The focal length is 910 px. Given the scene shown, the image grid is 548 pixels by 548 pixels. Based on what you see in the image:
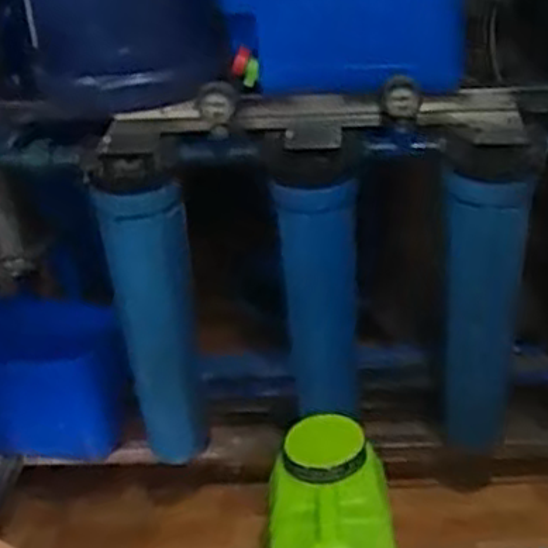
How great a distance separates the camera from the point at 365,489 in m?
1.275

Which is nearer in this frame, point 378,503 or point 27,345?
point 378,503

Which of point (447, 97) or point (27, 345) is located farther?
point (27, 345)

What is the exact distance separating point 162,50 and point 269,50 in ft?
0.460

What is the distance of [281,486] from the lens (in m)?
1.307

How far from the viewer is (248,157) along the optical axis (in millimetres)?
1226

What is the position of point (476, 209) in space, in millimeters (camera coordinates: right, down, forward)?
(277, -88, 1226)

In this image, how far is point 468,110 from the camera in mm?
1238

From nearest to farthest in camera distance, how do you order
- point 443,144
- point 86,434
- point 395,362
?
point 443,144, point 86,434, point 395,362

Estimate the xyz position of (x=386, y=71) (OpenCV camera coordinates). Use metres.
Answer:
(0.145, -0.263, 1.162)

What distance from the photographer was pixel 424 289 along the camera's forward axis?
1593mm

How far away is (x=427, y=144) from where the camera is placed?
1190 millimetres

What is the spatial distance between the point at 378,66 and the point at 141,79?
30.5cm

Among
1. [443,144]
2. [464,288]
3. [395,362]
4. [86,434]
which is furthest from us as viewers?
[395,362]

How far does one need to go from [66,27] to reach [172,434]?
0.678 meters

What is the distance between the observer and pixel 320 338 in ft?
4.557

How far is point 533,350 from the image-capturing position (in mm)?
1768

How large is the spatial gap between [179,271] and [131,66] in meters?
0.308

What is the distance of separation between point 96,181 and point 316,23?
0.360 meters

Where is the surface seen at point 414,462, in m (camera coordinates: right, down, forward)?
(0.278, 0.371, 1.799)

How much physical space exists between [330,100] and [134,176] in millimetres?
284

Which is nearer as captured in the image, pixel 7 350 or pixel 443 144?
pixel 443 144

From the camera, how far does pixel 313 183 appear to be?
1205 mm
